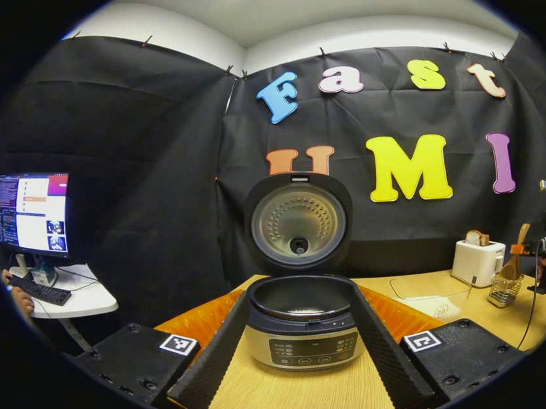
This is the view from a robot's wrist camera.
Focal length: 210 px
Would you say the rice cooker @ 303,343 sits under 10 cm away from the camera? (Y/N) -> N.
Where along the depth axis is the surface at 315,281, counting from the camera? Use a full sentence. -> In this image, the depth of the surface at 315,281 is roughly 38.7 cm.
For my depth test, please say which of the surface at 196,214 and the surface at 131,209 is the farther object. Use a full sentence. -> Of the surface at 196,214 and the surface at 131,209, the one farther from the camera is the surface at 196,214.
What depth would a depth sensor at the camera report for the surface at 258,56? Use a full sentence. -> The depth at the surface at 258,56 is 116.7 cm.
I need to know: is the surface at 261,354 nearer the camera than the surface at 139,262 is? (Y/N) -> Y.
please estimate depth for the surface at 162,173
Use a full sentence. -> The surface at 162,173 lies at roughly 83.3 cm from the camera.
